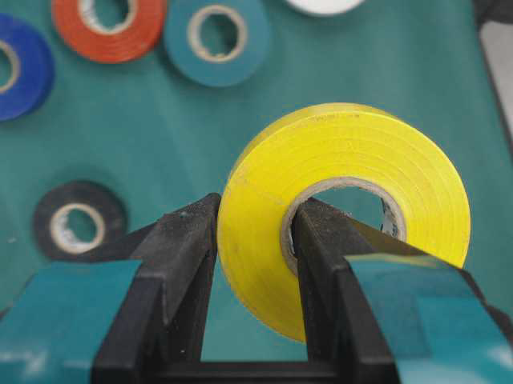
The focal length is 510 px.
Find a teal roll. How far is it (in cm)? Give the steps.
Location: (211, 70)
Edge pixels: (164, 43), (268, 43)
Apparent span = 268 - 164 = 104 px
Actual span ~ 7.0 cm
Depth = focal length * actual span / apparent span = 510 * 7.0 / 104 = 34.3 cm
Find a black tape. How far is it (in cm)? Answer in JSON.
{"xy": [90, 194], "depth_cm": 36.7}
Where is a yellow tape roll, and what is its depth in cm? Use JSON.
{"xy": [323, 147], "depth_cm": 12.9}
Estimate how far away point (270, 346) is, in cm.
40.6
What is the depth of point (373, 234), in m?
0.114
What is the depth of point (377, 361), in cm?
6.5
